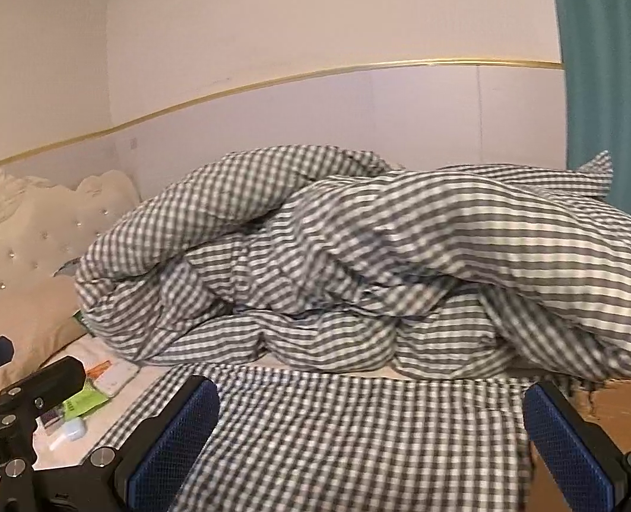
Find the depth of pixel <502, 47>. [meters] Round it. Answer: 1.03
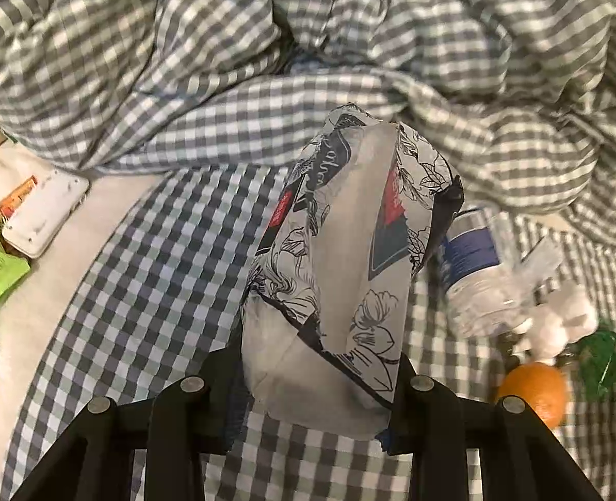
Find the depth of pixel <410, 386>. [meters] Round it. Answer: 0.08
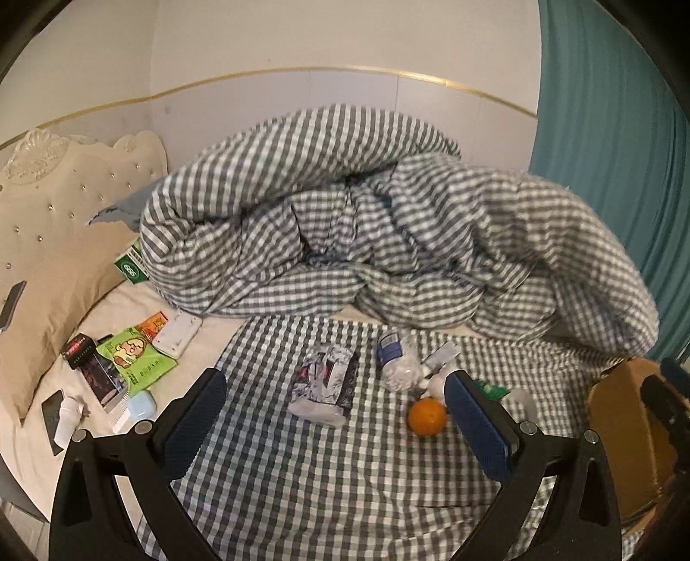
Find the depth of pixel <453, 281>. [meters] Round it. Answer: 0.47
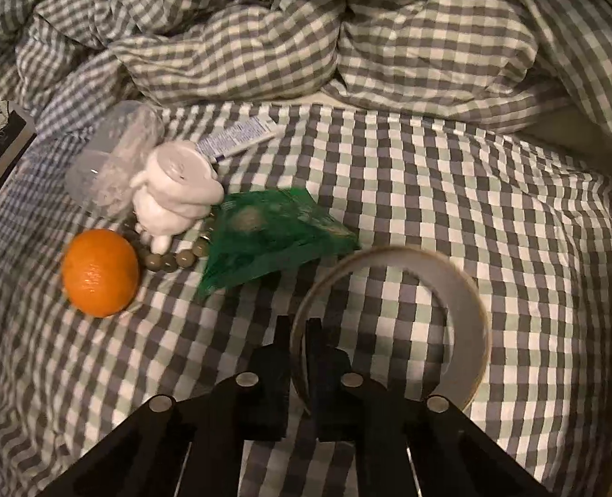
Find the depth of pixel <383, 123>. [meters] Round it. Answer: 0.20
